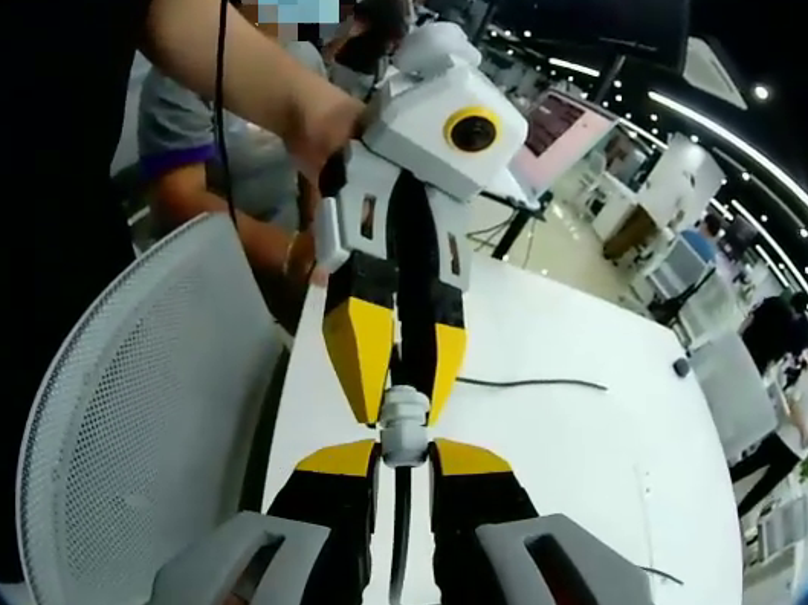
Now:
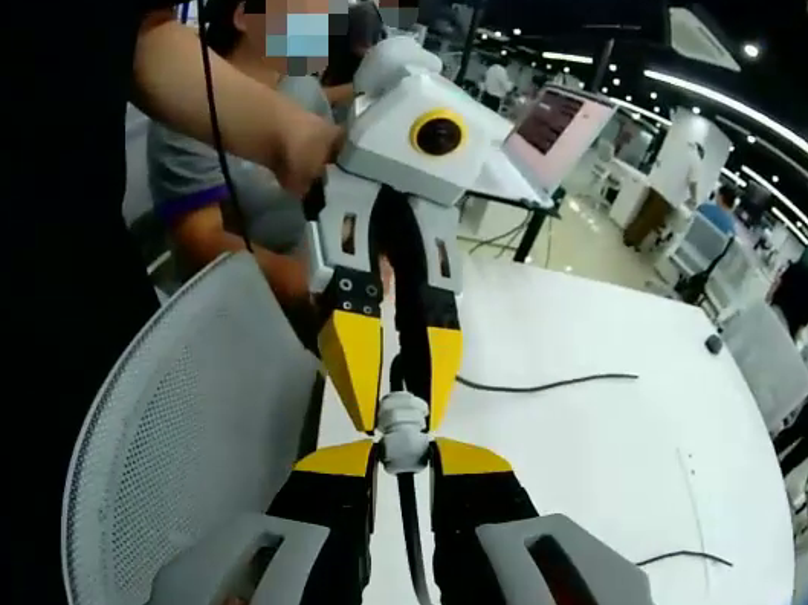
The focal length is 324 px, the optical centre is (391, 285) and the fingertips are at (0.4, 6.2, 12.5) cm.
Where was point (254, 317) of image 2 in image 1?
[227, 283]
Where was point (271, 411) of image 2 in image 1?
[236, 381]
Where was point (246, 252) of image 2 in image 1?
[225, 215]
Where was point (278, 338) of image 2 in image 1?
[250, 308]
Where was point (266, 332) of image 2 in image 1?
[238, 300]
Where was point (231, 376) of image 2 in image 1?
[198, 341]
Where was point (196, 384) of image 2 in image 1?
[162, 345]
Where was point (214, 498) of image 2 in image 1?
[174, 465]
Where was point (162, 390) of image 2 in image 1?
[125, 349]
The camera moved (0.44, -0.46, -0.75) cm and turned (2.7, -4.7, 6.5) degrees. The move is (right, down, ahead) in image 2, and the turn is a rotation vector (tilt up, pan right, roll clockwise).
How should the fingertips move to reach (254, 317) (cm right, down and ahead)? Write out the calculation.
Same point in image 1: (227, 283)
Lens distortion: small
Corrected for the turn = (227, 283) rotated by (-2.7, 4.7, -6.5) degrees = (260, 315)
Parallax in x = 260 − 254 = 6 px, too small to triangulate
Estimated depth ≈ 29.6 cm
Right of the camera ≈ -13.4 cm
Down from the camera ≈ 3.1 cm
Offset = (right, down, depth) − fingertips = (-13.4, 3.1, 29.6) − (0.4, 6.2, 12.5) = (-13.8, -3.1, 17.1) cm
Between the fingers? no
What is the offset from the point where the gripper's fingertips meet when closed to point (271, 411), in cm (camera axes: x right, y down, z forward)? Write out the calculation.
Same point in image 1: (236, 381)
Lens distortion: too large to triangulate
Estimated depth ≈ 30.1 cm
Right of the camera ≈ -12.5 cm
Down from the camera ≈ 13.1 cm
Offset = (right, down, depth) − fingertips = (-12.5, 13.1, 30.1) − (0.4, 6.2, 12.5) = (-12.9, 6.9, 17.6) cm
Between the fingers? no
